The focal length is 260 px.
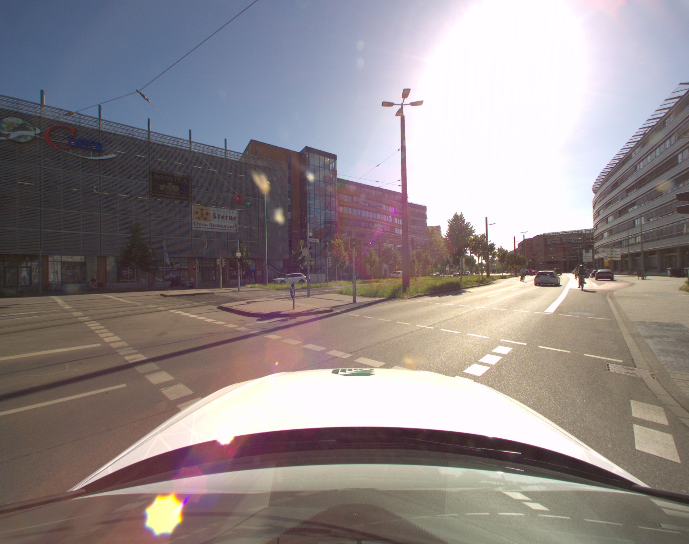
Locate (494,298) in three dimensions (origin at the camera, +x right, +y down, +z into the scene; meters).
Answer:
(7.56, 1.46, 13.46)

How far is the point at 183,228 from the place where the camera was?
41.1 meters

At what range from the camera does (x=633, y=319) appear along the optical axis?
763cm

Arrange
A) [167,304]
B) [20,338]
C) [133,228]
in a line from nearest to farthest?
1. [20,338]
2. [167,304]
3. [133,228]

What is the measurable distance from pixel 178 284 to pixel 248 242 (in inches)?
513

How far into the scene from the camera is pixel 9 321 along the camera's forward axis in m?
8.82

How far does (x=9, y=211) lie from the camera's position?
30993mm

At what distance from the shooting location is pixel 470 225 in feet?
75.1

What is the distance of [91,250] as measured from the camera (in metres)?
34.9

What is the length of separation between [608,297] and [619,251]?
5268cm

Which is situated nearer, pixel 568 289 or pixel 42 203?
pixel 568 289

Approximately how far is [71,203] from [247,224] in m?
22.2

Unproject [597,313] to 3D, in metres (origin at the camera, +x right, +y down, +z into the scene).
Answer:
(8.68, 1.47, 9.01)

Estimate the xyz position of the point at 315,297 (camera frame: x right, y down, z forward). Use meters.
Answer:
(-1.90, 1.52, 14.65)

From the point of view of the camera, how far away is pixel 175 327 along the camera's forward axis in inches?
284

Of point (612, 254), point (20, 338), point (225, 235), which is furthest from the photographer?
point (612, 254)

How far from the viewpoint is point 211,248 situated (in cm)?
4343

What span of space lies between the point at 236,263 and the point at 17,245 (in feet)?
81.1

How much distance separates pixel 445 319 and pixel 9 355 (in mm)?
9935

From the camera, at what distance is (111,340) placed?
226 inches

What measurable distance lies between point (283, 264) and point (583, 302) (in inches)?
2025

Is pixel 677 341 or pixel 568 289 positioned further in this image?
pixel 568 289
